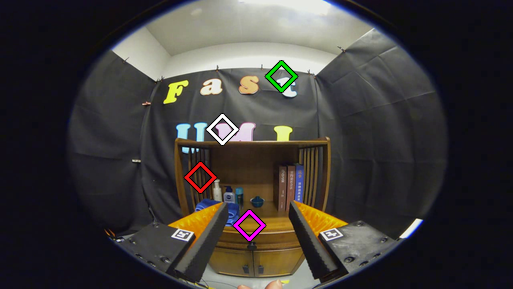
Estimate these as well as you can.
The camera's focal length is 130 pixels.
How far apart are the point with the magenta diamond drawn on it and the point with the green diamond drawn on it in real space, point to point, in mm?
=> Best guess: 1487 millimetres.
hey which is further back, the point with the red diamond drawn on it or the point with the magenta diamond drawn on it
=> The point with the red diamond drawn on it is the farther one.
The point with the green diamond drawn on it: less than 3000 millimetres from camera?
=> Yes.
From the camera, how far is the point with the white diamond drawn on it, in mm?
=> Estimated at 1120 millimetres.
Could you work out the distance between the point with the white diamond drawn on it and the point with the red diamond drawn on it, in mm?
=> Somewhere around 643 millimetres.
